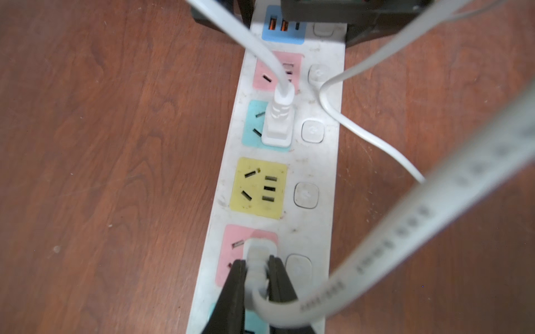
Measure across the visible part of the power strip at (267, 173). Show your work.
Actual size: about 7.9 cm
Edge pixels: (221, 164), (334, 187)
Size in pixels = sqrt((334 - 221)^2 + (187 - 164)^2) = 115 px
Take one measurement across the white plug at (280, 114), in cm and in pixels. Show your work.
Actual size: about 2.0 cm
Edge pixels: (265, 112), (294, 116)
Size in pixels = sqrt((294 - 265)^2 + (116 - 112)^2) = 29 px
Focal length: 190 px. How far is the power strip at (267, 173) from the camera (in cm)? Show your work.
Depth = focal length * actual size / size in pixels = 190 * 7.9 / 115 = 13.1 cm
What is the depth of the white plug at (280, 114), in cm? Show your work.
Depth = focal length * actual size / size in pixels = 190 * 2.0 / 29 = 13.1 cm
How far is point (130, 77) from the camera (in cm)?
18.2
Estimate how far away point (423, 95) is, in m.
0.164
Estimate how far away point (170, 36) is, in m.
0.191
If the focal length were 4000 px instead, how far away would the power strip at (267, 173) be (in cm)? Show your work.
Depth = focal length * actual size / size in pixels = 4000 * 7.9 / 115 = 274.8 cm
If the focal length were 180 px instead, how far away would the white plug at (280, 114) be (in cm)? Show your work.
Depth = focal length * actual size / size in pixels = 180 * 2.0 / 29 = 12.4 cm
